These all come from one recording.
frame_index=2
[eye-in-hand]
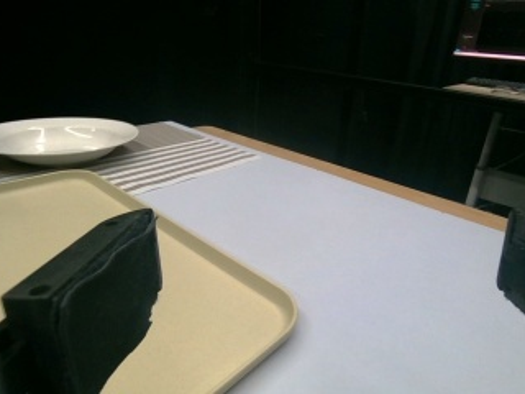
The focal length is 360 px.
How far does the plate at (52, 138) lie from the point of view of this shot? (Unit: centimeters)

60.6

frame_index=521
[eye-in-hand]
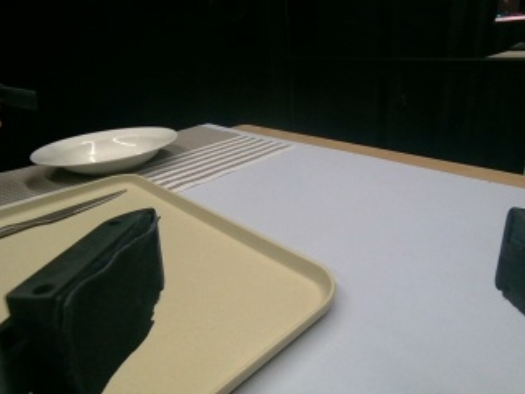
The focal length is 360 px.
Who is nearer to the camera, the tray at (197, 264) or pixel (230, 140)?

tray at (197, 264)

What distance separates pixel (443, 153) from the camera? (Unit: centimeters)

178.2

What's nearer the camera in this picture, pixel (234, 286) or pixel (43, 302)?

pixel (43, 302)

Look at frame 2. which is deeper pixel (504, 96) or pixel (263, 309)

pixel (504, 96)

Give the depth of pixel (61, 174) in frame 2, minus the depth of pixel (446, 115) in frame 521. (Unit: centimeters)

-124.5

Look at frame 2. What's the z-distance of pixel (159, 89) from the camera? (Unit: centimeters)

110.5

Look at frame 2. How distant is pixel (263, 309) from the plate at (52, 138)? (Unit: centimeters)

51.0

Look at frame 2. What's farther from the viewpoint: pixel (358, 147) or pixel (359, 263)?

pixel (358, 147)

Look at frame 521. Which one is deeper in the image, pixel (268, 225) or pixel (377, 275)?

pixel (268, 225)

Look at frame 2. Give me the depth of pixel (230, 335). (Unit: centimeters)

24.6

